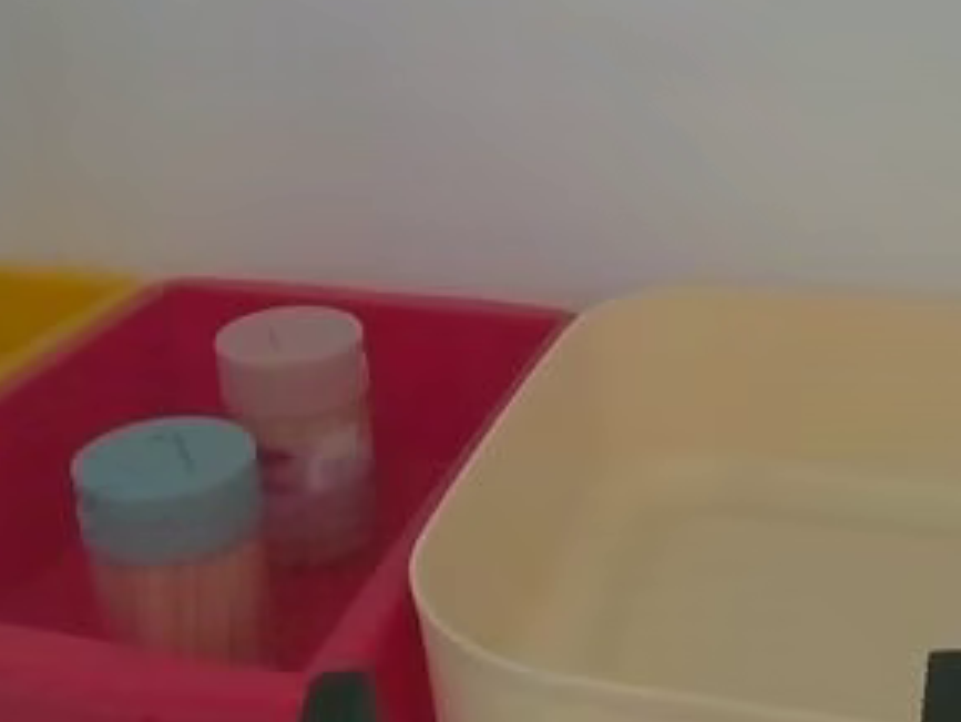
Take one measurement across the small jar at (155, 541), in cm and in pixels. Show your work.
Real size ≈ 4.5 cm
Edges: (88, 545), (261, 536)
Apparent size = √((261 − 88)² + (545 − 536)²) = 173 px
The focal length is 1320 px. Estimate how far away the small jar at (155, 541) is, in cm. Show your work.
Depth = focal length × real size / apparent size = 1320 × 4.5 / 173 = 34.3 cm
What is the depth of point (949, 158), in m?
0.493
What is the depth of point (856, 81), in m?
0.490
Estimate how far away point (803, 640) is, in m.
0.427
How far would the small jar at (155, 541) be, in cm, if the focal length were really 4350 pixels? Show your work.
Depth = focal length × real size / apparent size = 4350 × 4.5 / 173 = 113.2 cm
